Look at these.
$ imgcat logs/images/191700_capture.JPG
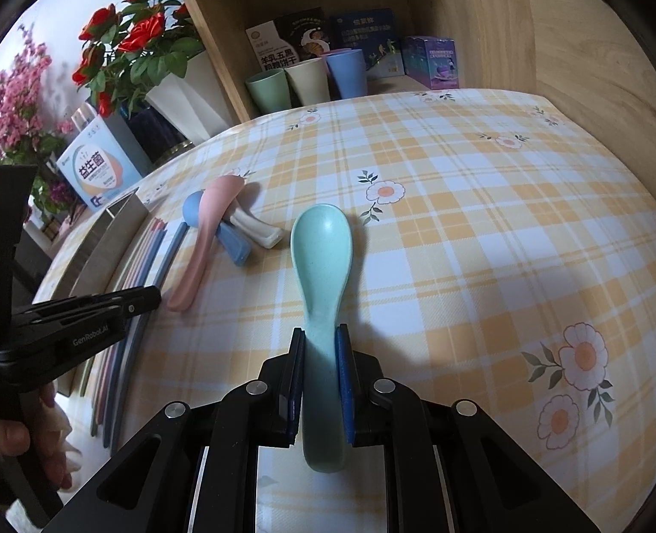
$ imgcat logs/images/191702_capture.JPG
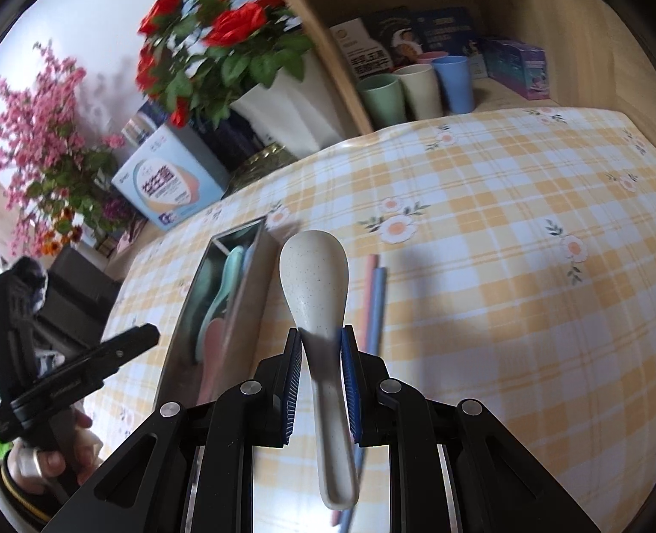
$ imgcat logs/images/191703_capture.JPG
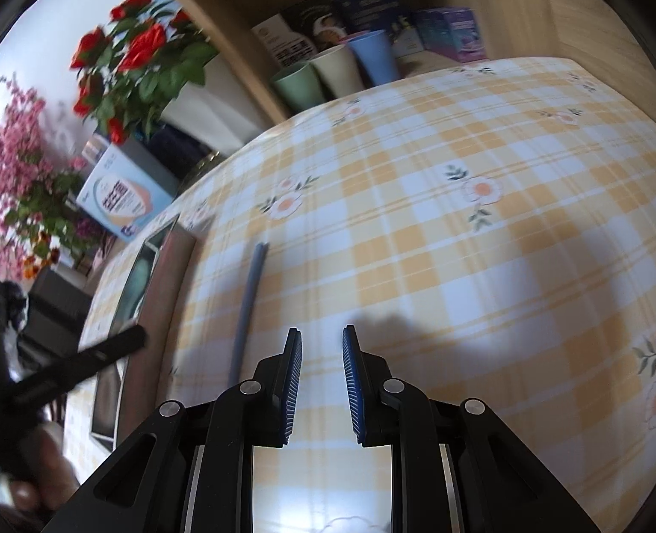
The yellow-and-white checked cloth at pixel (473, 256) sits 13.7 centimeters from the camera.
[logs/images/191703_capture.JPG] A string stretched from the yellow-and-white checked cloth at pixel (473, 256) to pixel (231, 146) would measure 42.5 centimeters.
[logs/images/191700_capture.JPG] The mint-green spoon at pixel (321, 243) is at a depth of 15.9 centimeters.
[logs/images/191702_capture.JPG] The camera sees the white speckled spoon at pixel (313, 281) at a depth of 14.1 centimeters.
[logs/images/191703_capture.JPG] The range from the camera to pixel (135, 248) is 46.9 centimeters.
